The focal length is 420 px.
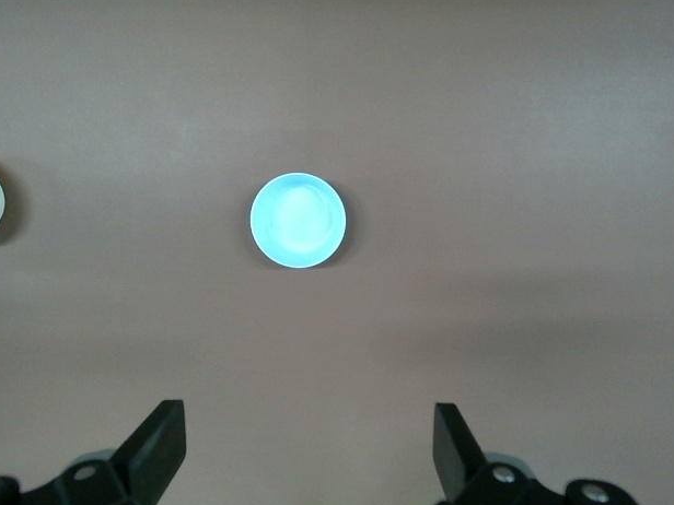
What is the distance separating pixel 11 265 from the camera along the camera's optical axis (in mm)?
586

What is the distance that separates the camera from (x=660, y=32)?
1.745 ft

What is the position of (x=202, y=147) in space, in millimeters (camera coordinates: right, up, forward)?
(-177, 139, 562)

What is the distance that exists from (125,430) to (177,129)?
0.438 meters

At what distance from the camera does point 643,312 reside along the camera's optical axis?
1.906 ft

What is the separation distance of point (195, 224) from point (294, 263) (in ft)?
0.490

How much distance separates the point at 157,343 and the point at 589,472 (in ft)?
2.165

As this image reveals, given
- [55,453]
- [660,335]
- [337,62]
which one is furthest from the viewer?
[55,453]

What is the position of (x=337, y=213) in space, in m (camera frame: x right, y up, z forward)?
(0.001, 0.050, 0.551)

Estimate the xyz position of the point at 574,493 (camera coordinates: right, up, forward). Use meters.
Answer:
(0.055, -0.055, 0.095)

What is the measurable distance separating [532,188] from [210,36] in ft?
1.522

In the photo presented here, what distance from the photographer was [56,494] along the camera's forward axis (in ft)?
0.323

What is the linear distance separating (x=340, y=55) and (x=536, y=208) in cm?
32.8

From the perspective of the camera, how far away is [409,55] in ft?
1.775

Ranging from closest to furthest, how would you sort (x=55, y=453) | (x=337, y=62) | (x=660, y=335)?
(x=337, y=62) → (x=660, y=335) → (x=55, y=453)

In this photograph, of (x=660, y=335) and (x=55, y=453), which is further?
(x=55, y=453)

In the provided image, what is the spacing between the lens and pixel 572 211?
56.4 centimetres

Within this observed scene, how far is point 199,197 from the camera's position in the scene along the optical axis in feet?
1.873

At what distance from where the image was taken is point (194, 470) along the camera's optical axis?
62.5cm

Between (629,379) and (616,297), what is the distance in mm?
125

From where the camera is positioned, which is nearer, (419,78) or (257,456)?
(419,78)

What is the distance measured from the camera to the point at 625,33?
20.96 inches
